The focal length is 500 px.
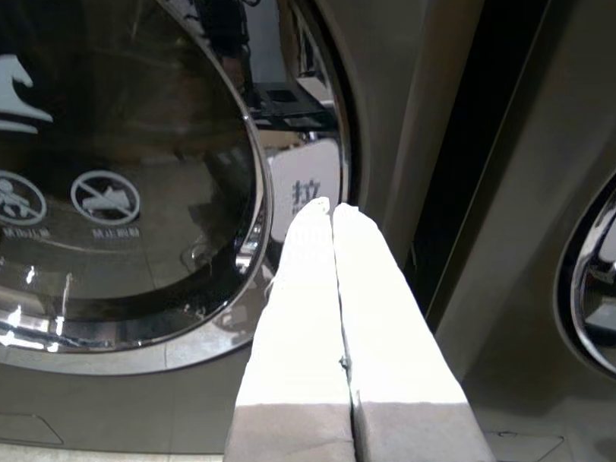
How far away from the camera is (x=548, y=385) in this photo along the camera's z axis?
58.6 centimetres

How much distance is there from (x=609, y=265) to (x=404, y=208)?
176mm

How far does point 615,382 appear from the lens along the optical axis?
567 millimetres

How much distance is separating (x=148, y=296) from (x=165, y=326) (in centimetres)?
3.8

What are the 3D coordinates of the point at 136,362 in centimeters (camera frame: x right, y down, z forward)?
(-19.0, 14.4, 53.8)

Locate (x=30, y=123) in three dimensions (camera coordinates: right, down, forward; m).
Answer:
(-0.193, -0.075, 0.340)

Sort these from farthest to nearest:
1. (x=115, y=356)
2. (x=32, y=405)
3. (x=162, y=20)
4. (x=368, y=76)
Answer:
1. (x=32, y=405)
2. (x=115, y=356)
3. (x=368, y=76)
4. (x=162, y=20)

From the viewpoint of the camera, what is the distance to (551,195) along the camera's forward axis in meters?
0.387

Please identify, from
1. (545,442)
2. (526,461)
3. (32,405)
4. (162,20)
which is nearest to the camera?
(162,20)

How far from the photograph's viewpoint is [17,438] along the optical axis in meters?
0.746

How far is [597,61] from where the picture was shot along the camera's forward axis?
31.5 centimetres

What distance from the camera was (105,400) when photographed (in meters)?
0.626

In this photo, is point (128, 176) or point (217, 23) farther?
point (128, 176)

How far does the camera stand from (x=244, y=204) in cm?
39.0

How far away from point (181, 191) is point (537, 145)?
26.5 centimetres

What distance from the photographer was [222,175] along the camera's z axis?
0.372 m

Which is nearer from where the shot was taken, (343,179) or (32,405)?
(343,179)

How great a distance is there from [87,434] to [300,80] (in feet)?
2.107

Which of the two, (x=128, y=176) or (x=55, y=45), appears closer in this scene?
(x=55, y=45)

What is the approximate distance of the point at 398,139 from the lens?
0.356 meters

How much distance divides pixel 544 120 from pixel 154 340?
405 mm

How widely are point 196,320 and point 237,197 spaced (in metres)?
0.165

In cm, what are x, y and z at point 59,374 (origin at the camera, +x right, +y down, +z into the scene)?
(-29.9, 17.3, 57.9)
